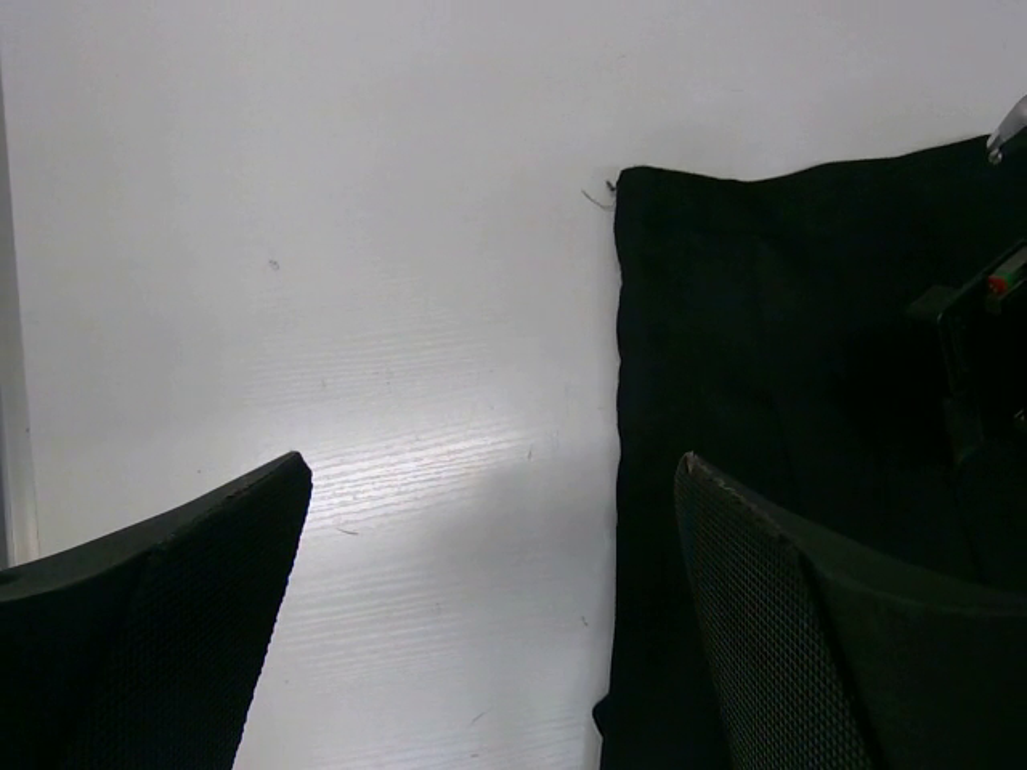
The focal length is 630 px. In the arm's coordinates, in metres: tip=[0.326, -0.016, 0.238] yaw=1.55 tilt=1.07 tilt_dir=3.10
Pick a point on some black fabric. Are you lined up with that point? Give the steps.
Black fabric: at (767, 289)
Where the gripper would land, going straight down: (488, 490)
Gap right in the image ≈ 0.173 m
Gap up in the image ≈ 0.127 m
Image right, in the arm's axes = (cos(yaw), sin(yaw)) = (cos(1.55), sin(1.55)) = (0.021, 1.000)
Image up, in the arm's axes = (-sin(yaw), cos(yaw)) = (-1.000, 0.021)
Move = gap right × image right + gap up × image up = 0.173 × (0.021, 1.000) + 0.127 × (-1.000, 0.021) = (-0.123, 0.176) m
Goal = tip + move = (0.326, -0.016) + (-0.123, 0.176) = (0.203, 0.160) m
Length of the move = √((-0.123)² + 0.176²) = 0.215 m
Lined up (within 0.02 m)? 0.215 ≥ 0.02, so no
